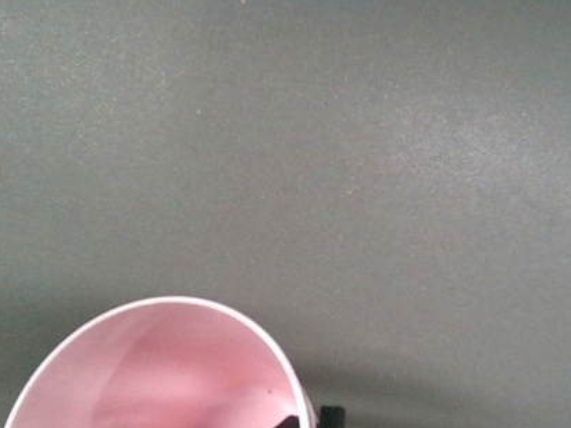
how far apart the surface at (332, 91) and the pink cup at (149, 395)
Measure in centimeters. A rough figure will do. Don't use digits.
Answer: Fourteen centimetres
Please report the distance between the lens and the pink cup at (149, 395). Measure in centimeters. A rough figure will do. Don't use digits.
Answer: Twenty centimetres
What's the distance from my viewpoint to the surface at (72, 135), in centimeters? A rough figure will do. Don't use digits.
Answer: Twenty-two centimetres
